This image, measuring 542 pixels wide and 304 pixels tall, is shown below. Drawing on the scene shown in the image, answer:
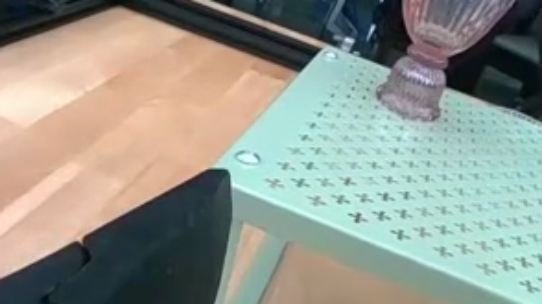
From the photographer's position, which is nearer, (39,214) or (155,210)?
(155,210)

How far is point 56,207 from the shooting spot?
1.292 feet

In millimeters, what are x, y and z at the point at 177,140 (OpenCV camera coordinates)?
(-77, -10, 513)

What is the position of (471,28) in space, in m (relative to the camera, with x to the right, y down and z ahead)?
(0.102, -0.063, 0.291)

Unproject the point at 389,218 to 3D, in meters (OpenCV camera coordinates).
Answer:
(0.044, 0.024, 0.219)

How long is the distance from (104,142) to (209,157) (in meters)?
0.083

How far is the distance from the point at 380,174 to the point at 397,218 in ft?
0.108

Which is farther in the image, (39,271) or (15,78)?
(15,78)

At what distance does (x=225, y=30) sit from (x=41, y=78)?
30.6 centimetres

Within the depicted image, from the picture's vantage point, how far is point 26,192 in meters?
0.398

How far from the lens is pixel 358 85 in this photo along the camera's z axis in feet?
1.126

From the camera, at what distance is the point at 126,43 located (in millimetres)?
672

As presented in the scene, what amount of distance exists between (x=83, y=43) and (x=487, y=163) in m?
0.472

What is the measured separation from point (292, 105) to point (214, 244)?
0.191m

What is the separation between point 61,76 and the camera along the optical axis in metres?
0.552

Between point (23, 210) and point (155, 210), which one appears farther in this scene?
point (23, 210)

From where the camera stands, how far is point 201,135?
53.5cm

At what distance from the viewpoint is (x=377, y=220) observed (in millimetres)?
215

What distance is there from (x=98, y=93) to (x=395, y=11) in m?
0.369

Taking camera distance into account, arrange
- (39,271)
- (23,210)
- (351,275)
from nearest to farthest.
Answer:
(39,271), (23,210), (351,275)

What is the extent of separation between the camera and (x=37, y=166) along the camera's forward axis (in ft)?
1.395

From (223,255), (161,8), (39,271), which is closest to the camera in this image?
(39,271)

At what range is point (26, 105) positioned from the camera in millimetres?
489
